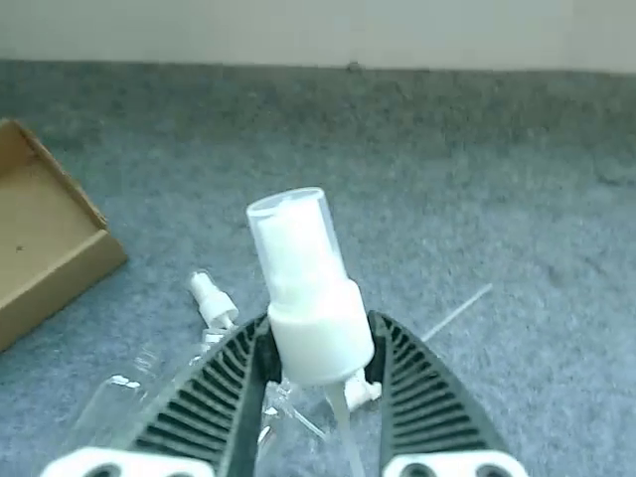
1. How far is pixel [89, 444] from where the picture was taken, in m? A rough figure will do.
0.28
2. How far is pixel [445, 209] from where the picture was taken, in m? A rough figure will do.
0.36
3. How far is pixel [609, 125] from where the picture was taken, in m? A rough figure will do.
0.40
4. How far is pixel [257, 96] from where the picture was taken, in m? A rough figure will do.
0.42
